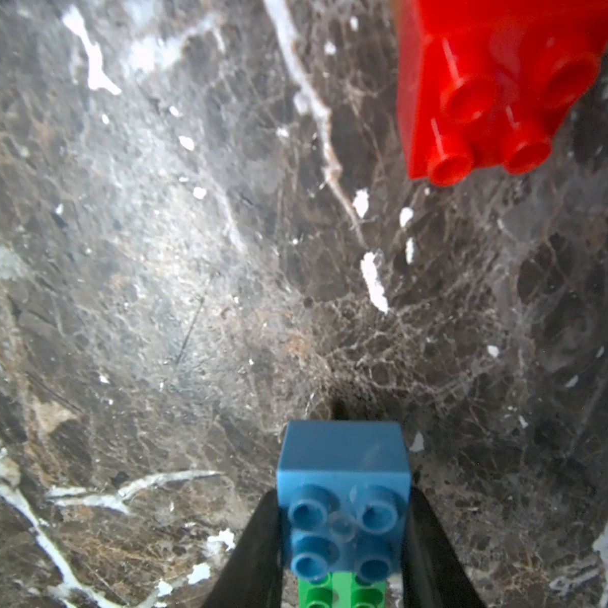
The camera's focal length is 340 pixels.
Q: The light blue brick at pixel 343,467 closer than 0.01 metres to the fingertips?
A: No
